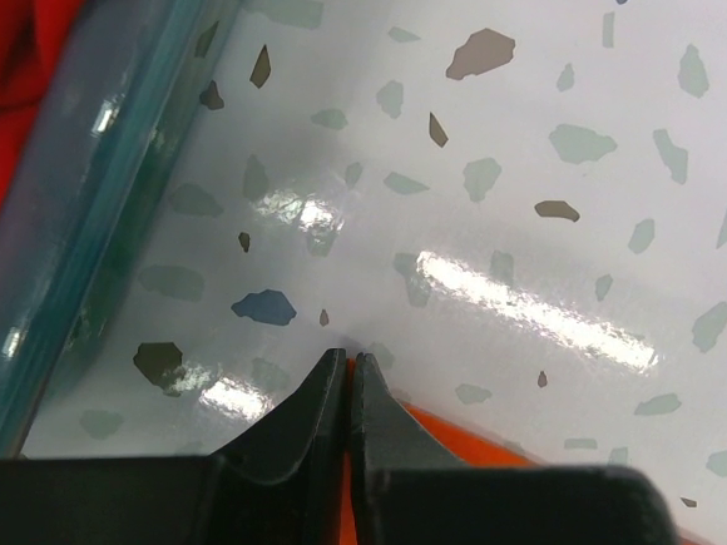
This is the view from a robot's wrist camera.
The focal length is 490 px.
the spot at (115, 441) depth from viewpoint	15.8 centimeters
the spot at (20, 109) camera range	8.2 centimeters
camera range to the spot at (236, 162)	15.4 centimeters
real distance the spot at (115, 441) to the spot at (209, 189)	8.7 centimeters
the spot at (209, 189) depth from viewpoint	15.4 centimeters
